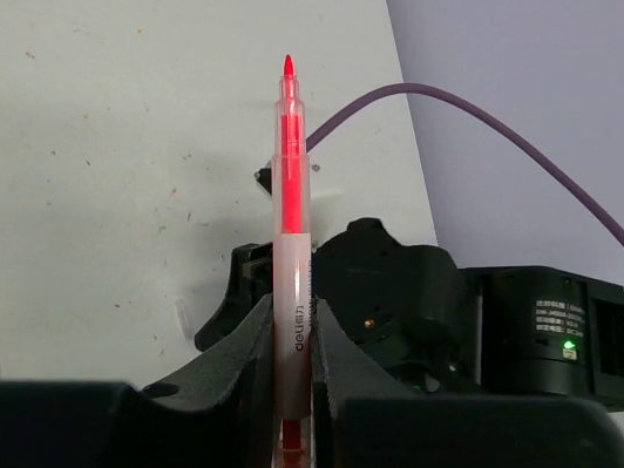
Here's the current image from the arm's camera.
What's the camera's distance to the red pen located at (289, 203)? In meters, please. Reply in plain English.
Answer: From the lens, the red pen located at (289, 203) is about 0.117 meters away.
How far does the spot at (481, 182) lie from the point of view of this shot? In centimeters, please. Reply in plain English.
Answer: The spot at (481, 182) lies at roughly 78.8 centimeters from the camera.
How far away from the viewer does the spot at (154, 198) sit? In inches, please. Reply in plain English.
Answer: The spot at (154, 198) has a depth from the camera of 16.1 inches.
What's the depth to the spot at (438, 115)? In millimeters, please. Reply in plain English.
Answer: Seen from the camera, the spot at (438, 115) lies at a depth of 828 millimeters.
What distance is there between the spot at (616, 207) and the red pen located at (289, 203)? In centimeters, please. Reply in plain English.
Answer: The Euclidean distance from the spot at (616, 207) to the red pen located at (289, 203) measures 70.7 centimeters.
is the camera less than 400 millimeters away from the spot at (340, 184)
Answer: no
